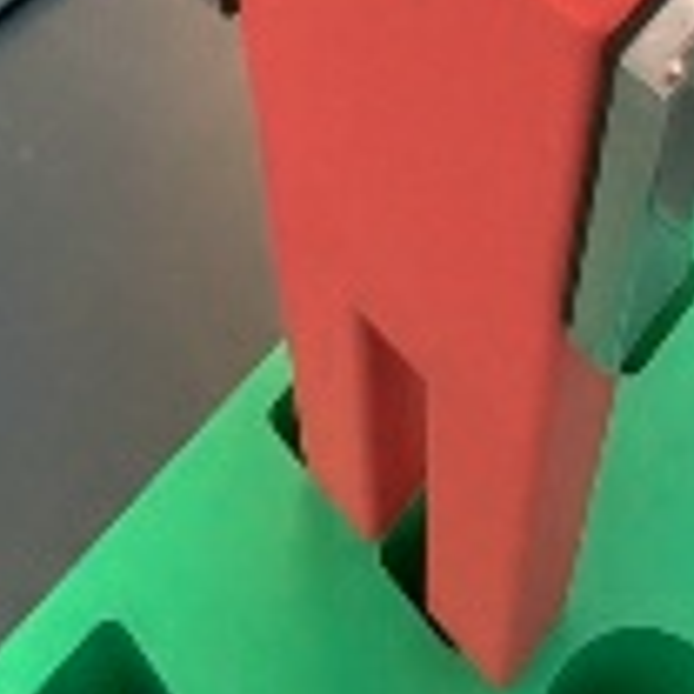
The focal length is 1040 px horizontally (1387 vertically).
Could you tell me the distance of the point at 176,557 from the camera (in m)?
0.25

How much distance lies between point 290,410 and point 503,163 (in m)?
0.15

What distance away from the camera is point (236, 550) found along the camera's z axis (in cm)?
24.6

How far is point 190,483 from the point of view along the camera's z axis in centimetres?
25.4

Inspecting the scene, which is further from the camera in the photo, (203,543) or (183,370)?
(183,370)

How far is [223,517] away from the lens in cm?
25.0

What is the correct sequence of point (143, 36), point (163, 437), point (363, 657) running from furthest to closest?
1. point (143, 36)
2. point (163, 437)
3. point (363, 657)

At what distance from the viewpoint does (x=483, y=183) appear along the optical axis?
0.13 m

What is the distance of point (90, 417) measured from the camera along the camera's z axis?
1.044ft

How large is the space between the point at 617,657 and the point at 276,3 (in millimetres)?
156

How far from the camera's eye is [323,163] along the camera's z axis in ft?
0.51

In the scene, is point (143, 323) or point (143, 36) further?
point (143, 36)

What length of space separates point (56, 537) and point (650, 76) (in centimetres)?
24.1

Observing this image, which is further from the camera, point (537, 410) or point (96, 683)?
point (96, 683)

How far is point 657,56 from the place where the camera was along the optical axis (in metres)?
0.10

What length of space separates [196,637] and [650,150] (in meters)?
0.16

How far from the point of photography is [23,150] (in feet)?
1.18

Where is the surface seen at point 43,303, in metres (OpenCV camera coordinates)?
(-0.097, -0.010, 0.335)

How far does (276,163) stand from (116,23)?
9.25 inches

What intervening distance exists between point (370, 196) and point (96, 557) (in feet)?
0.41

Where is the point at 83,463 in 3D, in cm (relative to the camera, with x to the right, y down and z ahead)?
(-7.8, 2.6, 31.2)

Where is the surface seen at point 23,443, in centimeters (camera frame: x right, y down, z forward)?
(-9.7, 2.2, 31.5)

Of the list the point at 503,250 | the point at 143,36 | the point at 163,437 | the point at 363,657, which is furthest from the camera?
the point at 143,36
